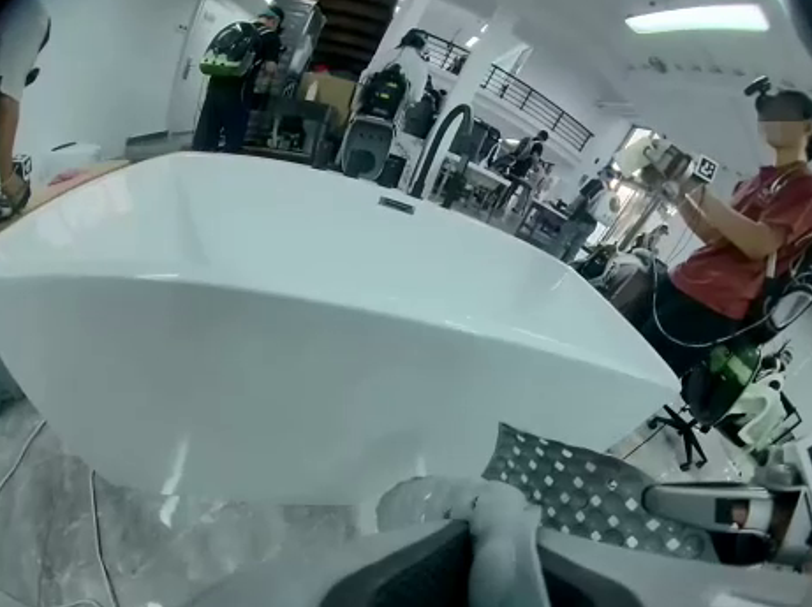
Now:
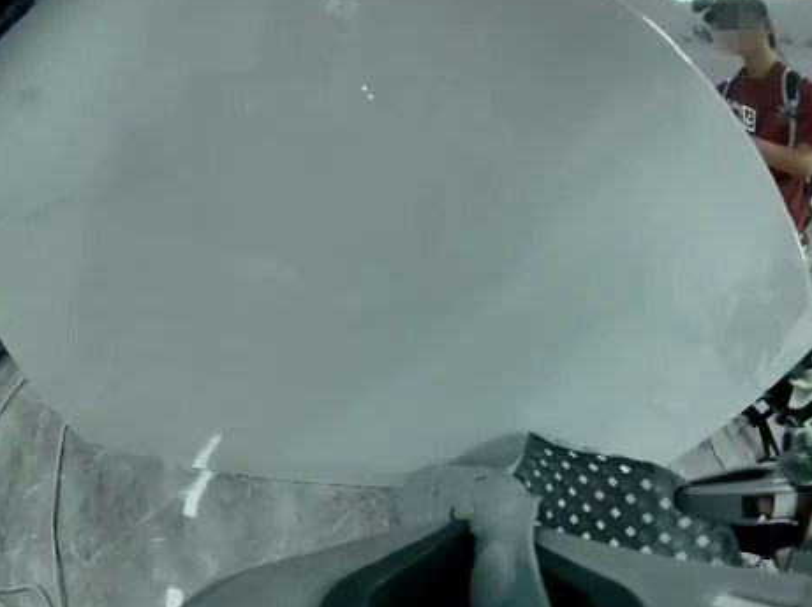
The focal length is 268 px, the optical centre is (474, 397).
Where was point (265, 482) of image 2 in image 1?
[262, 502]
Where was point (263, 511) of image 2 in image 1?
[263, 521]
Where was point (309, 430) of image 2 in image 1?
[294, 471]
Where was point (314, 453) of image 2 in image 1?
[296, 483]
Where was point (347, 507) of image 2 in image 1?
[319, 515]
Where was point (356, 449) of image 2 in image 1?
[323, 480]
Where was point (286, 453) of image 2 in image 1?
[278, 483]
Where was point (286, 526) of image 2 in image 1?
[279, 530]
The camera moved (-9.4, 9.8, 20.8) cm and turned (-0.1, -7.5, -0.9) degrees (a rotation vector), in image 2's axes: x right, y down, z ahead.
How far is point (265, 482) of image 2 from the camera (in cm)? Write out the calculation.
In image 1: (262, 502)
Lens distortion: too large to triangulate
Estimated depth: about 32.5 cm
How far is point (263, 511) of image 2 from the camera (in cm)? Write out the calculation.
In image 1: (263, 521)
Lens distortion: too large to triangulate
Estimated depth: about 30.3 cm
